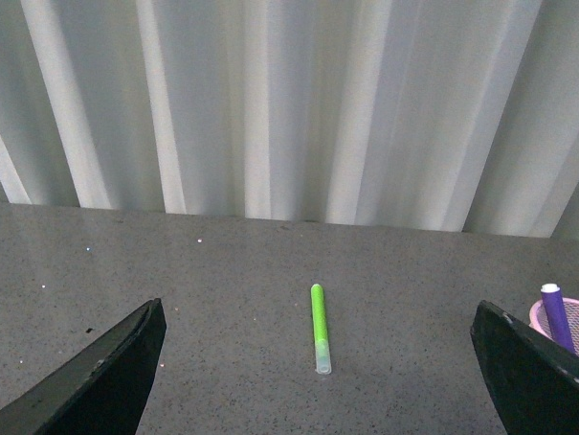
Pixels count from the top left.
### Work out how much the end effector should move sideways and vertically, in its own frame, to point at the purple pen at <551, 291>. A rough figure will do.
right: 25 cm; down: 16 cm

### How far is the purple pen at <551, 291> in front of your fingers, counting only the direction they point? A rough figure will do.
approx. 21 cm

